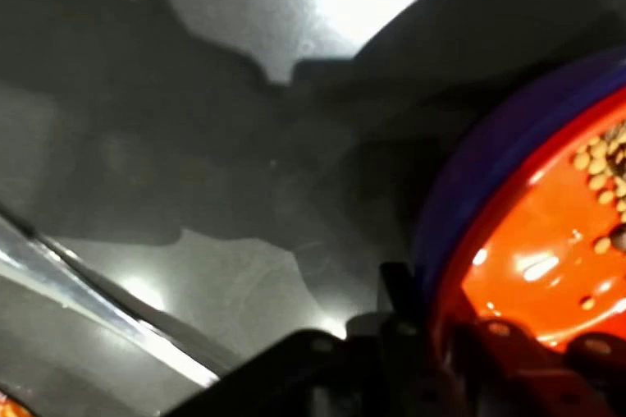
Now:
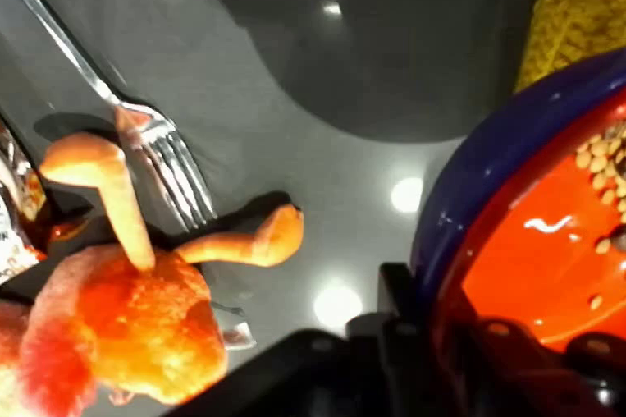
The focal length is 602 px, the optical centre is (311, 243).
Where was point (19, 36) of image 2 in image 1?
[111, 366]
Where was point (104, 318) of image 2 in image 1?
out of view
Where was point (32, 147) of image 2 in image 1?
out of view
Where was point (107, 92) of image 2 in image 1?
hidden
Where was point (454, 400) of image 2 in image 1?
on the gripper
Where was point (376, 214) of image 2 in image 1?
hidden
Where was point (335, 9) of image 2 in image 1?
hidden
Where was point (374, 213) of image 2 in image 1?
hidden
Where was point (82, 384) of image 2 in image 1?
out of view
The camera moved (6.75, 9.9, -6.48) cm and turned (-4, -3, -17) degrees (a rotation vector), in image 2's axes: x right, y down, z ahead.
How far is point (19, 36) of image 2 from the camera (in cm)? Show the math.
Match in image 1: (111, 366)
Lens distortion: small
Without the rotation = (111, 366) rotated by (4, 3, 17) degrees = (126, 264)
Parallax in y = 264 - 36 = 228 px
Pixels from centre = 264 - 243 = 21 px
Depth = (focal length * move down - pixels from centre * move ahead) / parallax = (602 * 9.9 - 21 * (-6.48)) / 228 = (5959.8 - (-136.08)) / 228 = 6095.88 / 228 = 26.7 cm
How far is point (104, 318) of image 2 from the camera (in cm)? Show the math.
Match in image 1: out of view, so can't triangulate
Depth: about 30.2 cm
